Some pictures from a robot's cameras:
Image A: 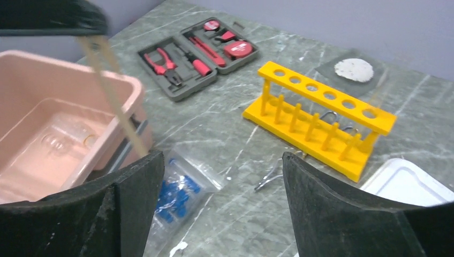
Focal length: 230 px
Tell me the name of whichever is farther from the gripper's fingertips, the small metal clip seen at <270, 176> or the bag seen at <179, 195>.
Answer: the small metal clip
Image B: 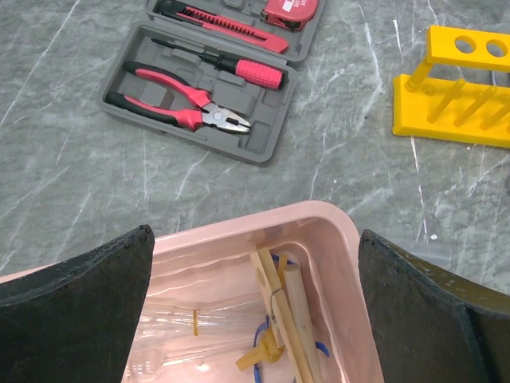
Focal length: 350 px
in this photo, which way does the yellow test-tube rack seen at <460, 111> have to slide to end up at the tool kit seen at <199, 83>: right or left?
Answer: left
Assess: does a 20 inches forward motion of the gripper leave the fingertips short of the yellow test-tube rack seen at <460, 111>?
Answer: no
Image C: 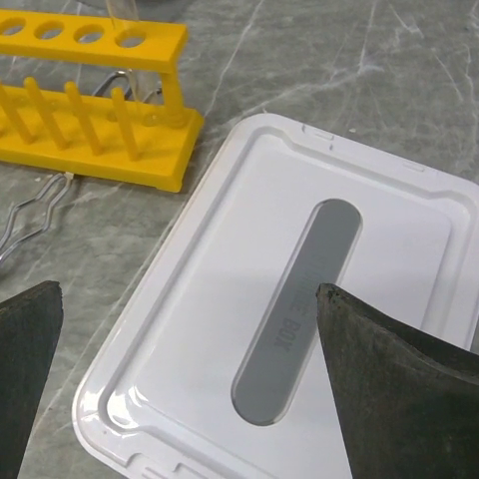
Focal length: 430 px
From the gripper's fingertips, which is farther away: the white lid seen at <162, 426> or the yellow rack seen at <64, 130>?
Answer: the yellow rack
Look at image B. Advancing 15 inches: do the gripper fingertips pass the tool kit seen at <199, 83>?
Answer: yes
